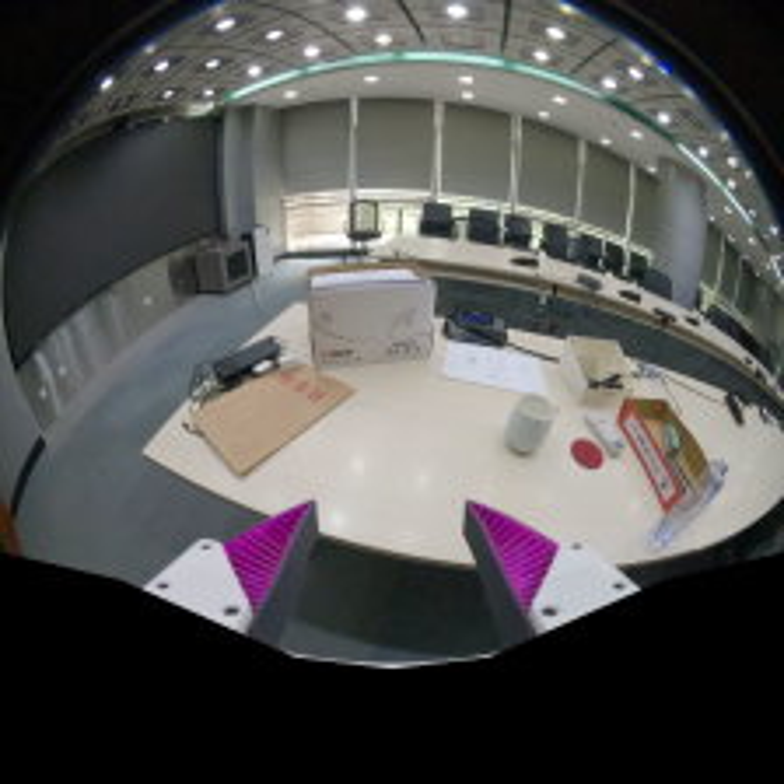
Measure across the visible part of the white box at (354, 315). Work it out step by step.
Actual span ≈ 30.7 cm
Endpoints: (309, 315), (432, 315)
Apparent span = 432 - 309 = 123 px
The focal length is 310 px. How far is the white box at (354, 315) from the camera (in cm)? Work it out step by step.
Depth = focal length · actual span / apparent span = 310 · 30.7 / 123 = 77.4 cm
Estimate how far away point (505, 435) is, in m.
0.594
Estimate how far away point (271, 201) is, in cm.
397.1
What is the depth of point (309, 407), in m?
0.671
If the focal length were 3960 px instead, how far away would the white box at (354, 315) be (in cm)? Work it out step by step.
Depth = focal length · actual span / apparent span = 3960 · 30.7 / 123 = 988.4 cm
